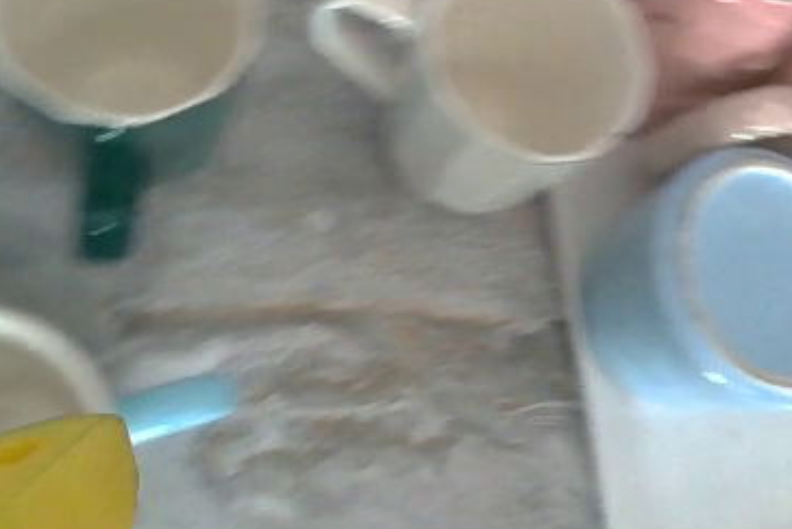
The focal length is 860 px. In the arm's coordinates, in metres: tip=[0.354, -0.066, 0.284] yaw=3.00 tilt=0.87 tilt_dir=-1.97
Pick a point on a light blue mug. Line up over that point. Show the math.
Light blue mug: at (729, 294)
Going straight down, the gripper lands at: (275, 485)
Gap right in the image ≈ 0.156 m
Gap up in the image ≈ 0.067 m
Image right, in the arm's axes = (cos(yaw), sin(yaw)) = (cos(3.00), sin(3.00)) = (-0.990, 0.141)
Image up, in the arm's axes = (-sin(yaw), cos(yaw)) = (-0.141, -0.990)
Move = gap right × image right + gap up × image up = 0.156 × (-0.990, 0.141) + 0.067 × (-0.141, -0.990) = (-0.164, -0.044) m
New position = tip + move = (0.354, -0.066) + (-0.164, -0.044) = (0.190, -0.110) m
Length of the move = √((-0.164)² + (-0.044)²) = 0.170 m
Lined up to begin with (within 0.02 m)? 0.170 ≥ 0.02, so no
